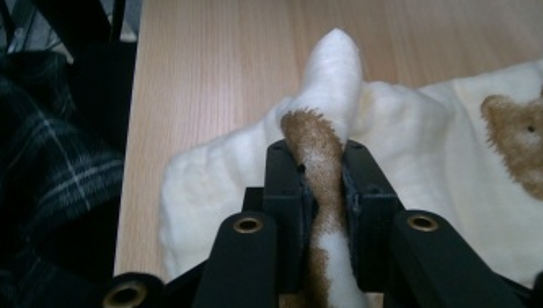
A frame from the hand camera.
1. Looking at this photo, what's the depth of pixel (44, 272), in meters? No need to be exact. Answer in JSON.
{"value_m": 0.18}
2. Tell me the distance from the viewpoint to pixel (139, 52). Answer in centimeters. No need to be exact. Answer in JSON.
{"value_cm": 18}
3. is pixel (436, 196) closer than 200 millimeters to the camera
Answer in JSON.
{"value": true}
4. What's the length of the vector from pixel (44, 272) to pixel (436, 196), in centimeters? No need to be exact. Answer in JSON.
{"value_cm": 18}
